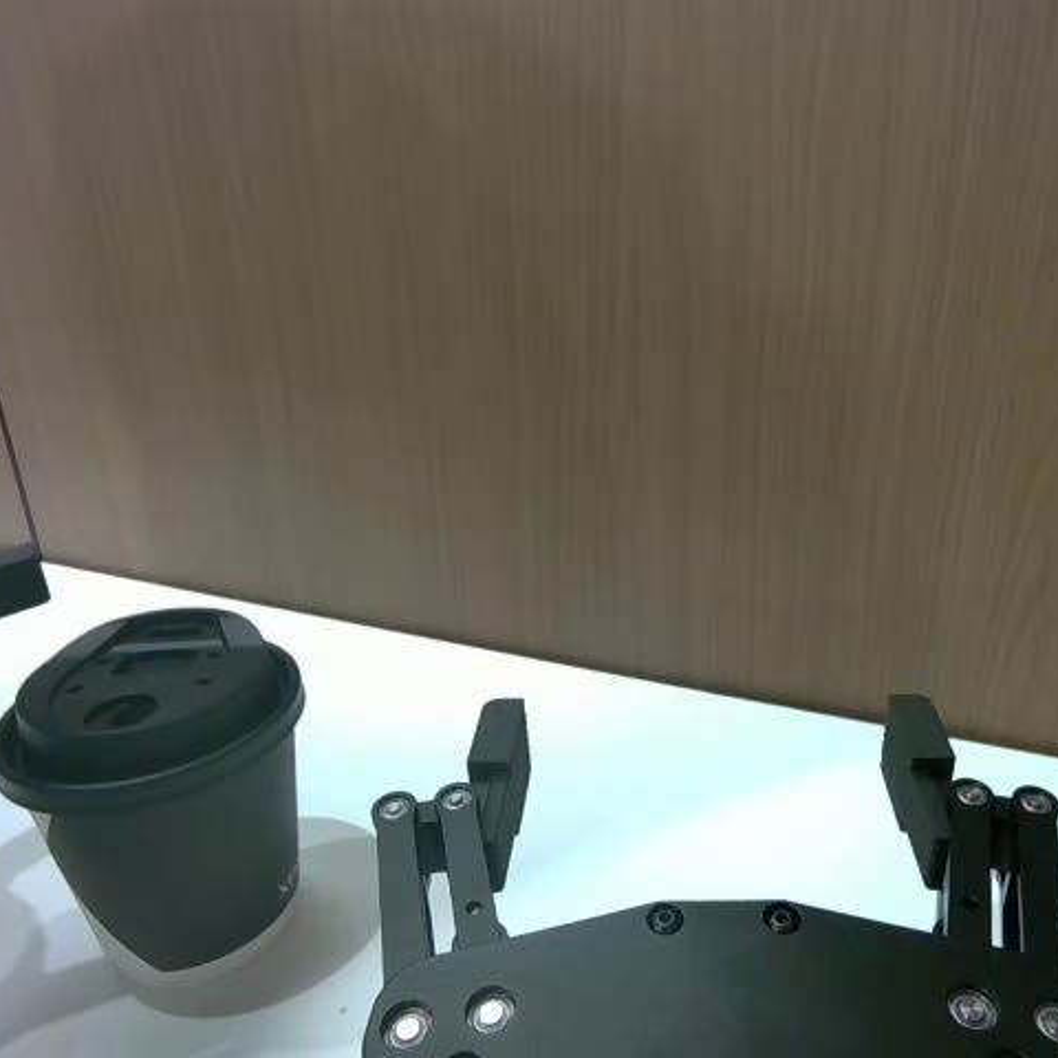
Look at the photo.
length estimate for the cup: 12.0 centimetres
